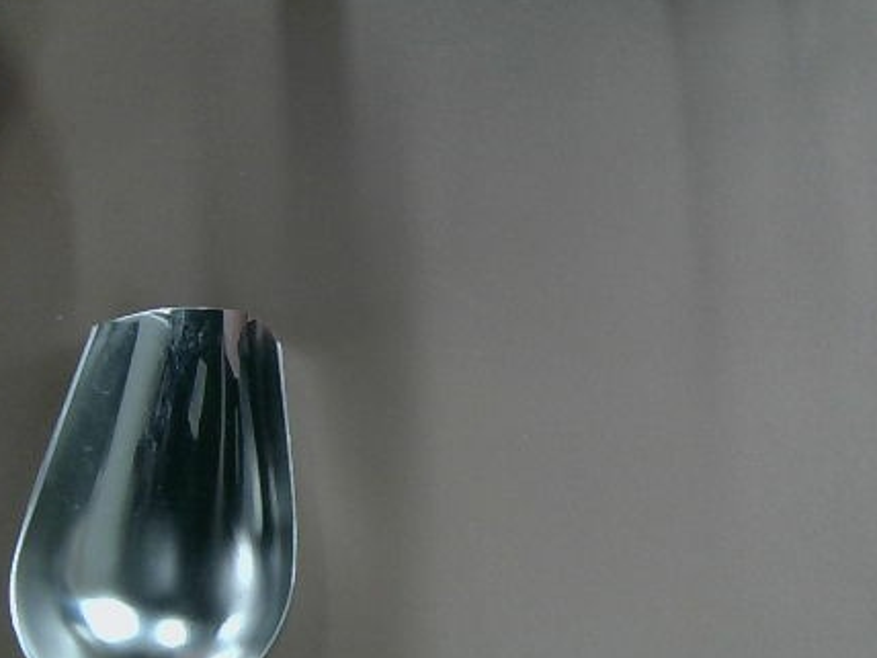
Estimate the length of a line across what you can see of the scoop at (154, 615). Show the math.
Actual size ≈ 9.0 cm
Opposite edges: (11, 571), (267, 650)
Size in pixels = sqrt((267 - 11)^2 + (650 - 571)^2) = 268 px
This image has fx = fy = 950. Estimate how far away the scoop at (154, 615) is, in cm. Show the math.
Distance from the camera = focal length * actual size / size in pixels = 950 * 9.0 / 268 = 31.9 cm
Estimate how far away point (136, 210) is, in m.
0.359
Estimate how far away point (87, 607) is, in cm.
32.0
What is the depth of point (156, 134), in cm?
35.8
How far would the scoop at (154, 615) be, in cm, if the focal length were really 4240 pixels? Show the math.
Distance from the camera = focal length * actual size / size in pixels = 4240 * 9.0 / 268 = 142.4 cm
